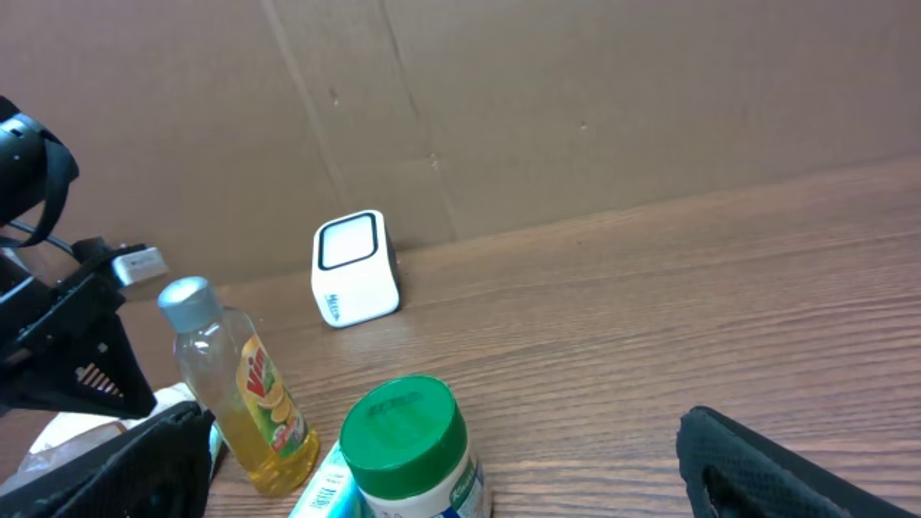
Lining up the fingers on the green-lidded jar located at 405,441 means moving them 1.0 in left and 4.4 in down.
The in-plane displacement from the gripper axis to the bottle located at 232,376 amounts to 5.8 in left and 4.9 in down.
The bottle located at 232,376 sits 10.1 in from the gripper's fingertips.
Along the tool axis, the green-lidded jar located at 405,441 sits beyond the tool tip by 4.1 in.
